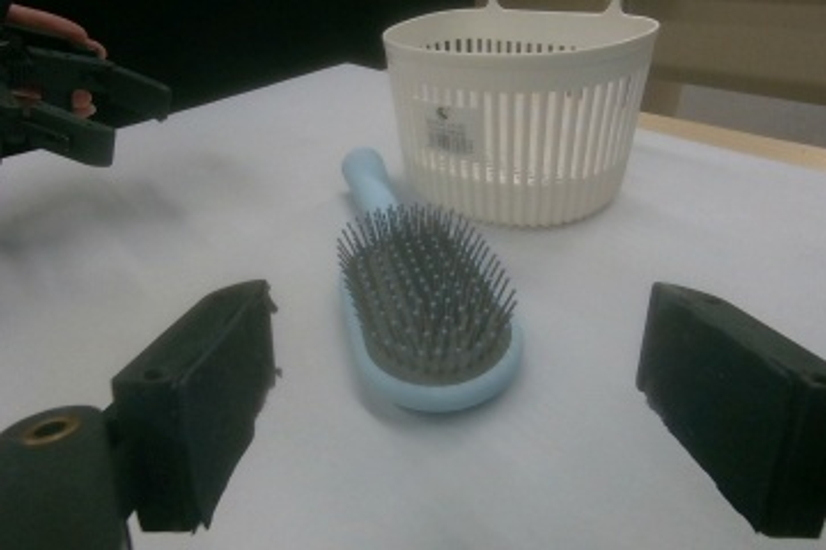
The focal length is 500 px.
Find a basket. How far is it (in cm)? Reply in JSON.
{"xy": [517, 81], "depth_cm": 24.5}
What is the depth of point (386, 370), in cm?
19.7
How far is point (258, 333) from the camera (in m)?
0.090
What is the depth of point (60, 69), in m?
0.317
